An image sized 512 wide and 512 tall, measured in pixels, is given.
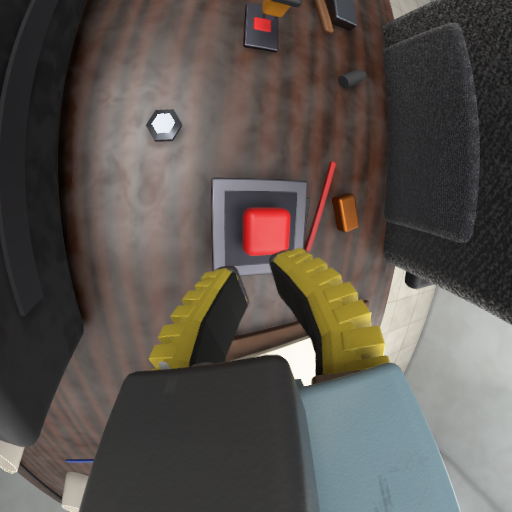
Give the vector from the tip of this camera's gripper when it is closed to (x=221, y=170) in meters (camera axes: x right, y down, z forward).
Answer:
(-0.045, -0.124, 0.149)

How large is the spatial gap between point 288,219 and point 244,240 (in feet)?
0.185

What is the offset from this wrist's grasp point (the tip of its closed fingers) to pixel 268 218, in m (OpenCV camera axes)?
(0.012, -0.058, 0.125)

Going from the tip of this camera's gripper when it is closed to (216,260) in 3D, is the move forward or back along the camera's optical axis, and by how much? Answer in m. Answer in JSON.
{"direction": "forward", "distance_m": 0.154}

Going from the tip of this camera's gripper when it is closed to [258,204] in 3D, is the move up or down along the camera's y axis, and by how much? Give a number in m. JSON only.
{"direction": "up", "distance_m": 0.079}

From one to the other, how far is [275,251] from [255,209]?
0.179 feet

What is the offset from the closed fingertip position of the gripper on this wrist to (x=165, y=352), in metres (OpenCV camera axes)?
(-0.037, 0.022, -0.056)

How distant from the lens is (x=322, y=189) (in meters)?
0.336

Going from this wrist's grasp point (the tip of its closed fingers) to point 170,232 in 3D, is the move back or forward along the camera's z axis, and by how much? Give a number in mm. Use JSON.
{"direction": "forward", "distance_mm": 153}

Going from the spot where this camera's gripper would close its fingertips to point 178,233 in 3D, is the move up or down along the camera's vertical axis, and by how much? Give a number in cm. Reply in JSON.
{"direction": "up", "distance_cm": 4.5}

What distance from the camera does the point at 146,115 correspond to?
0.242 metres

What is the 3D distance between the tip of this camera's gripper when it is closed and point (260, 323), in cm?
25.1

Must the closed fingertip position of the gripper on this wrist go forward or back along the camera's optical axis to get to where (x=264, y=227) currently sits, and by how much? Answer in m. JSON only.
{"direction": "forward", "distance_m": 0.127}

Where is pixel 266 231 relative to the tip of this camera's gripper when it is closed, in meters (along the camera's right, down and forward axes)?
(0.010, -0.043, 0.129)

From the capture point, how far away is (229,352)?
358 millimetres

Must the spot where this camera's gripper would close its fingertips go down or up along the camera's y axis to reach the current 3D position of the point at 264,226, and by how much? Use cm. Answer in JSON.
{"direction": "up", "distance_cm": 4.9}

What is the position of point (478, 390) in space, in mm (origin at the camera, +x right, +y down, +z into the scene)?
(1891, 1143, 1189)

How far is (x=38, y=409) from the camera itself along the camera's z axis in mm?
124

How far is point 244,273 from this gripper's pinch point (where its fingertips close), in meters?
0.171
